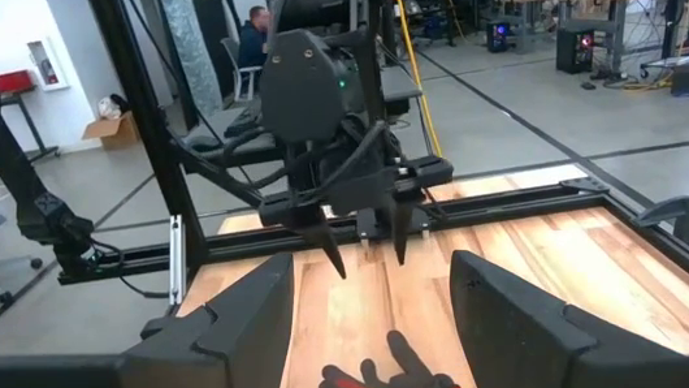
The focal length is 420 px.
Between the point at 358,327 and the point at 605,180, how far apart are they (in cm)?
258.4

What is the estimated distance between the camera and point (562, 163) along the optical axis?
9.480ft

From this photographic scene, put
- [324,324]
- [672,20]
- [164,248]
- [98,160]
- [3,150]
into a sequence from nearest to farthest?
[324,324]
[3,150]
[164,248]
[672,20]
[98,160]

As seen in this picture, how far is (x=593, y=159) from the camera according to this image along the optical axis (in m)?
2.872

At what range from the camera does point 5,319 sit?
2.193m

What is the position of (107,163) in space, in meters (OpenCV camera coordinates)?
(-2.694, -0.345, 4.685)

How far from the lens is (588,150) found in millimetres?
3008

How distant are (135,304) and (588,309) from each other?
2.171 meters

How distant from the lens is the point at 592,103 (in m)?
3.871

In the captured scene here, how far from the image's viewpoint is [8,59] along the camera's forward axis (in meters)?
4.727

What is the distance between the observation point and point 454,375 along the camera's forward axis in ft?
1.533

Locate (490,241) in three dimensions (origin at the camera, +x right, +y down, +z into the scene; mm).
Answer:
(238, 78, 691)

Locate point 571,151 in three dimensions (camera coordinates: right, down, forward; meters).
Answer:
(1.619, -0.301, 3.030)

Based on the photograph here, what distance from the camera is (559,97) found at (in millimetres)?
4232

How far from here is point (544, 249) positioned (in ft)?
2.121

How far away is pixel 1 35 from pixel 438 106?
4.995m

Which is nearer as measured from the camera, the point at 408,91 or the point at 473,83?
the point at 408,91

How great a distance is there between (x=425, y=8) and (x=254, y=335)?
7250 millimetres

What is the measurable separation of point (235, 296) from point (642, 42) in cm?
573.7

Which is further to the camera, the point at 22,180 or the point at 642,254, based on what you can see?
the point at 22,180

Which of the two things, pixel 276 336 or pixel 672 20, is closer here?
pixel 276 336

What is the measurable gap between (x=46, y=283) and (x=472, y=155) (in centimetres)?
303.0

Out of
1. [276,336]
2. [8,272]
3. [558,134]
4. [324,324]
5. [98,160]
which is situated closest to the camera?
[276,336]
